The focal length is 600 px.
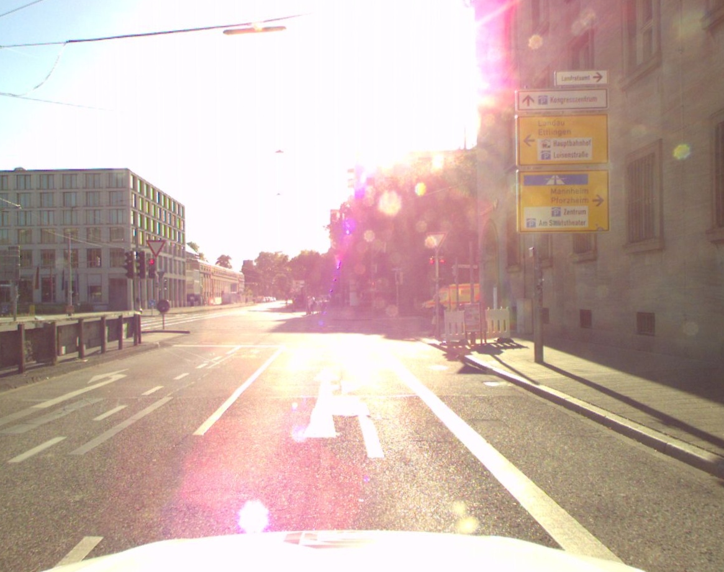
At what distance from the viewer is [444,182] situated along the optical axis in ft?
192

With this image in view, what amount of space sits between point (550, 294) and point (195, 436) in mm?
16385

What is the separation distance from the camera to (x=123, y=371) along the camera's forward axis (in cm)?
1261

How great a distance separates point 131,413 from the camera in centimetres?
779

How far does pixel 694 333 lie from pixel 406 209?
50067 millimetres

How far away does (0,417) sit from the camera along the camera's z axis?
24.3 ft

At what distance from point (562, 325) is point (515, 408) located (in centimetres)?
1202

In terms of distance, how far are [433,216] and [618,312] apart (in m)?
45.7

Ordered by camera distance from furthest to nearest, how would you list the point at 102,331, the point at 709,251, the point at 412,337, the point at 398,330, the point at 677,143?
the point at 398,330 > the point at 412,337 > the point at 102,331 > the point at 677,143 > the point at 709,251

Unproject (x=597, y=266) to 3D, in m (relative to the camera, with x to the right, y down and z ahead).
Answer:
(6.46, -0.52, 17.25)

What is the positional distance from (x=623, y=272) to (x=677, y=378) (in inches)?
238

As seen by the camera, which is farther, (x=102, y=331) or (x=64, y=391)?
(x=102, y=331)

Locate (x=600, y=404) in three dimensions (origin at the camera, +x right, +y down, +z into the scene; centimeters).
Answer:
(317, 159, 830)

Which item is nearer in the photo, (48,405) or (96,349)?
(48,405)

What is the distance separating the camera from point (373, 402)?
8979 millimetres

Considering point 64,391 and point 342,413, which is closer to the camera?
point 342,413

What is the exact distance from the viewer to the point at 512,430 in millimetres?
7114

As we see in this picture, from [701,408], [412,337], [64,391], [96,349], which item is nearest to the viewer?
[701,408]

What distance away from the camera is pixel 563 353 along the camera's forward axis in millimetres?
14742

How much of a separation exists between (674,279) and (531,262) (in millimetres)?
9275

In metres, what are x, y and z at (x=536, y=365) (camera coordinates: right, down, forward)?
(3.66, 1.69, 13.09)

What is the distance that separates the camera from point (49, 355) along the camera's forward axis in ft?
41.8

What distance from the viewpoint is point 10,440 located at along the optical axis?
6234 millimetres
